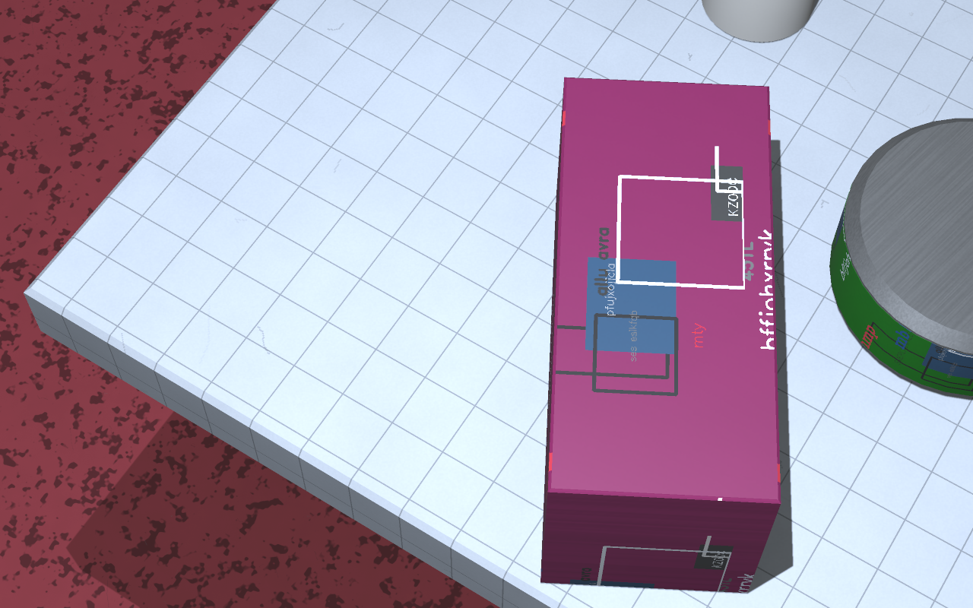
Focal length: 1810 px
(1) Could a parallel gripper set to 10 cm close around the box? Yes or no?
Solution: yes
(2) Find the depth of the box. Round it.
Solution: 49 cm
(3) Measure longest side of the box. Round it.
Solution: 15 cm
